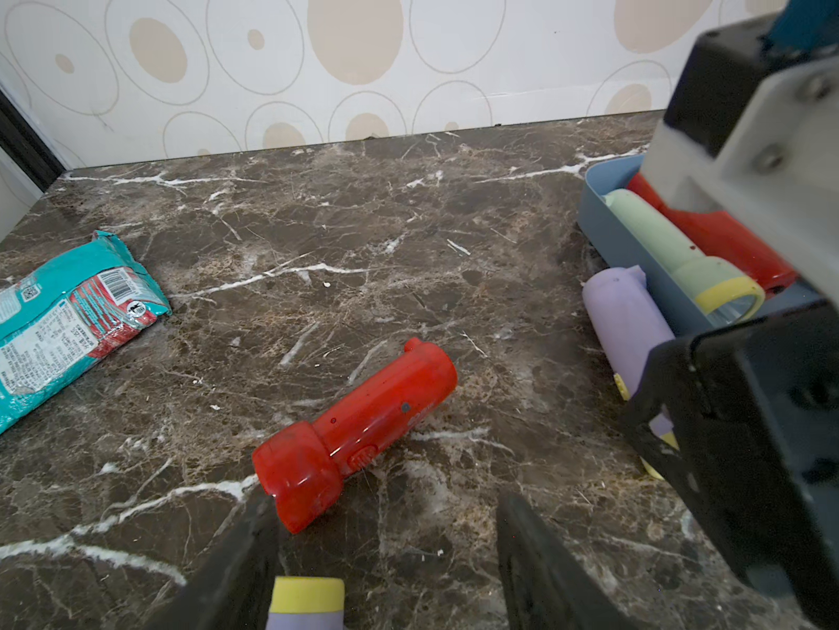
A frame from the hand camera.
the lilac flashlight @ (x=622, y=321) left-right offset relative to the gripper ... right by 15 cm
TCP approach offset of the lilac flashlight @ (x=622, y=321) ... 13 cm
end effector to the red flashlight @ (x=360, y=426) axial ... 8 cm
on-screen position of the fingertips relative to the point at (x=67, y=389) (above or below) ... below
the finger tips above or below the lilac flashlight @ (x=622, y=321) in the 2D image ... below
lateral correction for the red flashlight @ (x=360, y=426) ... left
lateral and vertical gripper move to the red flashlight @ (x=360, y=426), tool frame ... left by 1 cm and down by 5 cm
